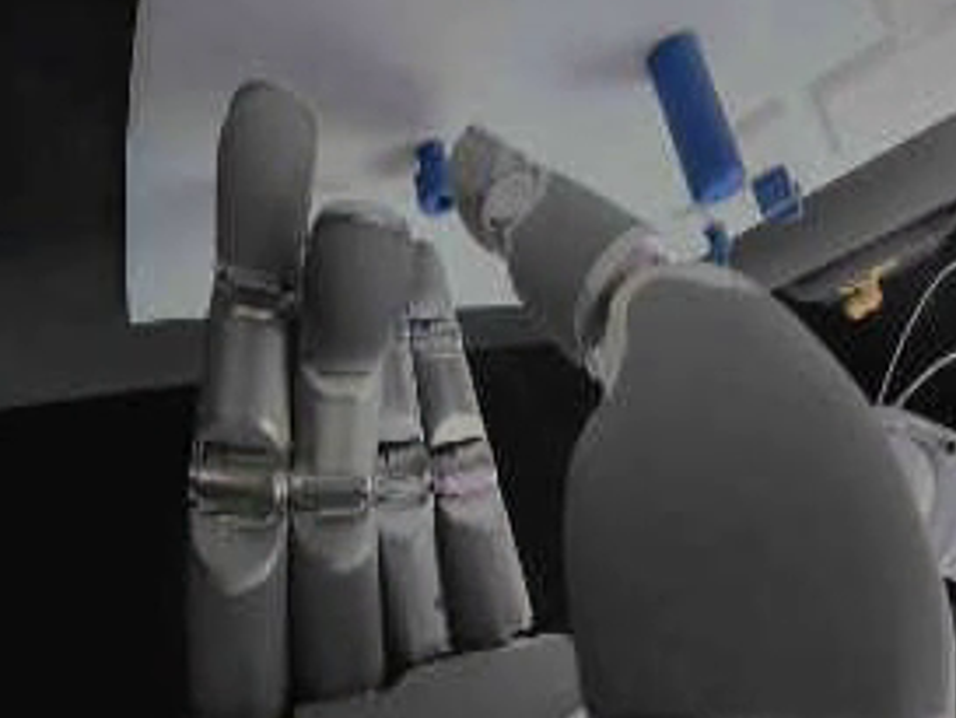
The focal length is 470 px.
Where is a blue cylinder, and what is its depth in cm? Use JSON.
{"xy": [677, 64], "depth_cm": 11.6}
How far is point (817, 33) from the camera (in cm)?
14.1
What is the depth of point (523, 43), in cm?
11.1
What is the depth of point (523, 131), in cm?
14.7
